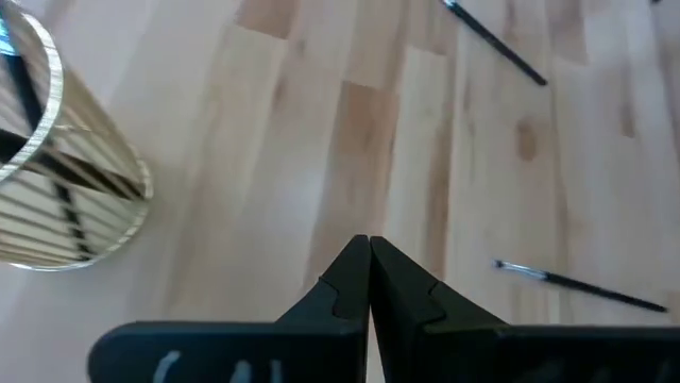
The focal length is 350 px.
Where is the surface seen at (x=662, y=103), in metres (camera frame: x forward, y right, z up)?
(0.324, 0.304, 0.087)

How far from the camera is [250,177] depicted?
8.22 inches

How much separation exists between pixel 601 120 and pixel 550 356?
0.34 metres

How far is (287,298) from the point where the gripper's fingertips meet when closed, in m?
0.10

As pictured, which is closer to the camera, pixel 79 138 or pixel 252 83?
pixel 79 138

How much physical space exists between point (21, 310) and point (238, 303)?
10.0 cm

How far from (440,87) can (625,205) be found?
0.584ft

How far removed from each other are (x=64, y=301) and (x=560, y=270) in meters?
0.30

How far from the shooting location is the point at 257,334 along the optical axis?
3.4 centimetres

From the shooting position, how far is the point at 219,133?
0.21 m

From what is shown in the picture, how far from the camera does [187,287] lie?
0.18 m

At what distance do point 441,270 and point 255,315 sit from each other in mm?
117

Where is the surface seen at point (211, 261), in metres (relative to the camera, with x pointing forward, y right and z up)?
(0.190, -0.072, -0.036)

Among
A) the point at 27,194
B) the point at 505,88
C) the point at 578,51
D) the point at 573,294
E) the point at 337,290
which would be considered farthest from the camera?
the point at 578,51

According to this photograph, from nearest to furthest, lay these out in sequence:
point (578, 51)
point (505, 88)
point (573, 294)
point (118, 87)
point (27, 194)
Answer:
point (27, 194)
point (118, 87)
point (573, 294)
point (505, 88)
point (578, 51)

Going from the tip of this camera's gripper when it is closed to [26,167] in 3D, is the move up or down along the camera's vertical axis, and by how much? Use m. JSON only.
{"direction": "up", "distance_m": 0.027}

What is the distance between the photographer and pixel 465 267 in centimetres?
22.5

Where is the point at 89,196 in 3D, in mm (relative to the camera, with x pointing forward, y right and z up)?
(132, -98, 0)

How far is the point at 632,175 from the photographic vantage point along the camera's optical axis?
0.941 ft

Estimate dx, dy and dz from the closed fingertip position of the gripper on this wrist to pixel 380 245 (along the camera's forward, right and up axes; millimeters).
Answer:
(-11, 1, 5)

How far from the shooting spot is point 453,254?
0.23 meters

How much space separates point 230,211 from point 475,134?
18.4 centimetres

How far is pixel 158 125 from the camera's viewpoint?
205mm

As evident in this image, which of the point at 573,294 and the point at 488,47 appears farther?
the point at 488,47

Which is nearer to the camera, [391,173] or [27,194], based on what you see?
[27,194]

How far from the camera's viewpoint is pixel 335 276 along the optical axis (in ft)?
0.25

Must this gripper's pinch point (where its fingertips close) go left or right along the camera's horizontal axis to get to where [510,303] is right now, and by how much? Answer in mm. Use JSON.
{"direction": "right", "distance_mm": 100}
